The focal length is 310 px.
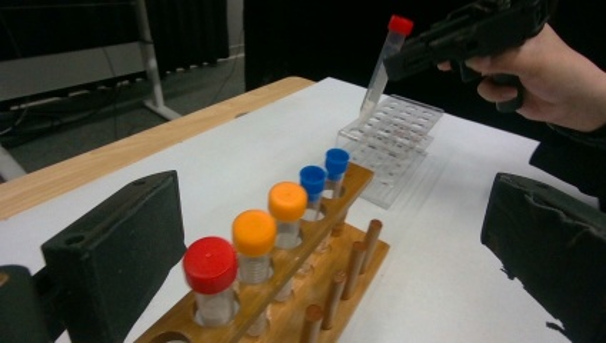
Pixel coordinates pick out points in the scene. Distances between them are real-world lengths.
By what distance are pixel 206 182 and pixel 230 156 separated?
0.06m

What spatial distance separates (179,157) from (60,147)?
1448 millimetres

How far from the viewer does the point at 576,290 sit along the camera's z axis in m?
0.06

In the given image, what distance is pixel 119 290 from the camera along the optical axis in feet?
0.21

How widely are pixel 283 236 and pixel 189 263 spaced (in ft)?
0.22

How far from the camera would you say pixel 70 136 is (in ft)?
5.05

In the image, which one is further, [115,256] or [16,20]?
[16,20]

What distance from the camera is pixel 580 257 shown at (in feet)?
0.20

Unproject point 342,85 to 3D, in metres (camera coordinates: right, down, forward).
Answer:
(0.085, -0.188, 0.672)

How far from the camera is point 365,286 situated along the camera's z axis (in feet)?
0.83

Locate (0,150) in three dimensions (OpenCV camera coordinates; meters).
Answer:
(-1.302, -0.092, 1.329)

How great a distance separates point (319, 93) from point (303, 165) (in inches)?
10.24

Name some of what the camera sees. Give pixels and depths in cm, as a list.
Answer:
- tube (386, 55): 30.1 cm

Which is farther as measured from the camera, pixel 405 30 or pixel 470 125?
pixel 470 125

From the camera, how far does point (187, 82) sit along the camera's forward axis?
2.25 meters

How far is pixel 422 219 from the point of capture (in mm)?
346

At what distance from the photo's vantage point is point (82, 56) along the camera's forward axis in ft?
4.74

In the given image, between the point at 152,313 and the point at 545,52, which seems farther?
the point at 545,52
